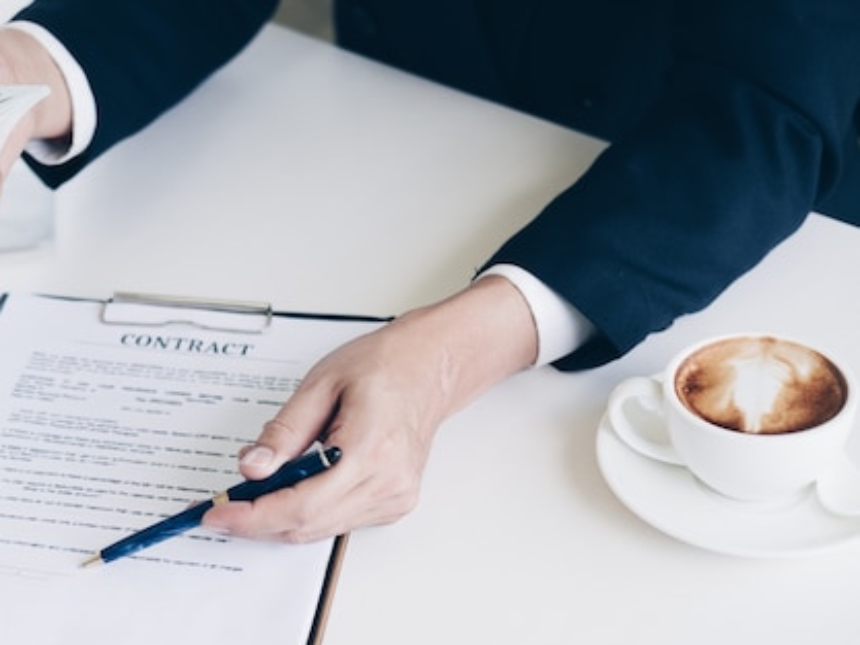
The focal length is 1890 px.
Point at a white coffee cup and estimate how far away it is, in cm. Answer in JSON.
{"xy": [743, 415], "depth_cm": 83.5}
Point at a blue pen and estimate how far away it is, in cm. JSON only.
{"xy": [221, 499], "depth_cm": 85.2}
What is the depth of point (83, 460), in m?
0.911
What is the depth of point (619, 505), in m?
0.869
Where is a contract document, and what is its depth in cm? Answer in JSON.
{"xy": [73, 493], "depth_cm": 89.2}
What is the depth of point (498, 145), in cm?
110.8
